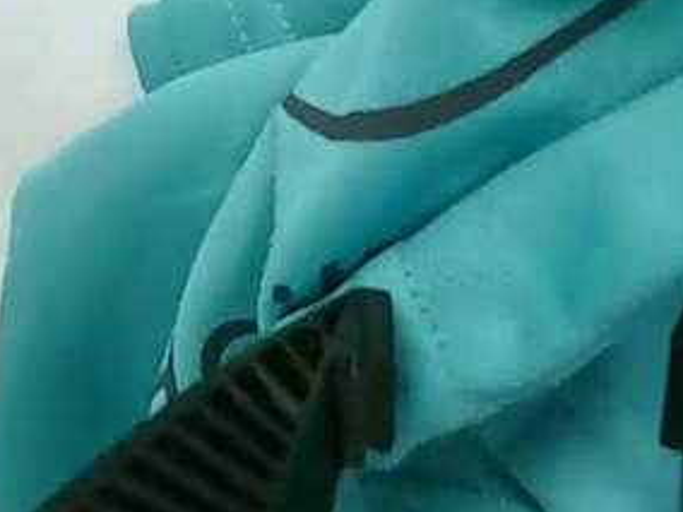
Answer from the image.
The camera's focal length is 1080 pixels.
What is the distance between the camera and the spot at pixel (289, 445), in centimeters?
approx. 10.6cm

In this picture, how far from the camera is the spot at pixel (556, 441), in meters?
approx. 0.159m

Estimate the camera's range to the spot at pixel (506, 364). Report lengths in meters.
approx. 0.123m

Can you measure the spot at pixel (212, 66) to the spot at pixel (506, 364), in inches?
approx. 2.7in

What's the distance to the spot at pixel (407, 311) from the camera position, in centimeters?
approx. 12.6cm

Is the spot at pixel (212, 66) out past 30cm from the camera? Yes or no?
no

